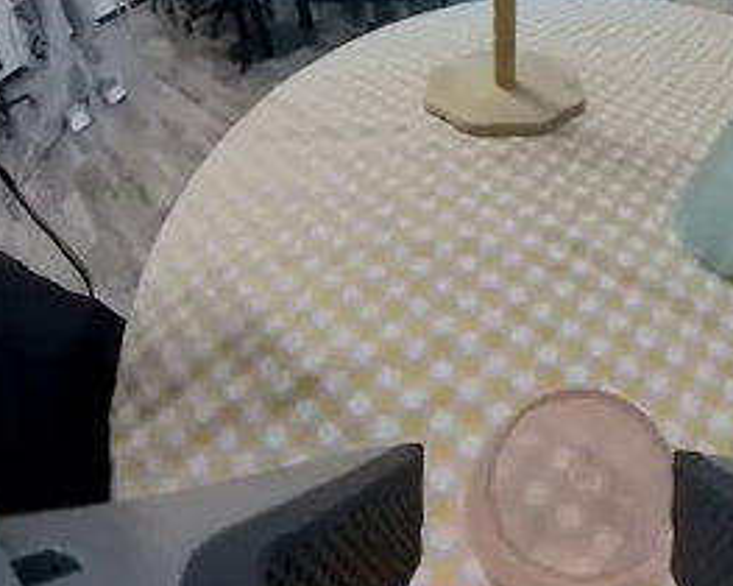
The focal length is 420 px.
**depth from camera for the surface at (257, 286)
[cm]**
29.2 cm or so.

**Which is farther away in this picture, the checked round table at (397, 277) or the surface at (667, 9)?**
the surface at (667, 9)

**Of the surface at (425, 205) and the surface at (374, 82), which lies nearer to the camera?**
Looks like the surface at (425, 205).

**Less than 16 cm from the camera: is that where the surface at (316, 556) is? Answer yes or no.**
Yes

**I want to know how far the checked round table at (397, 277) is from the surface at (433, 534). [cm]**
Estimated: 14.6 cm.

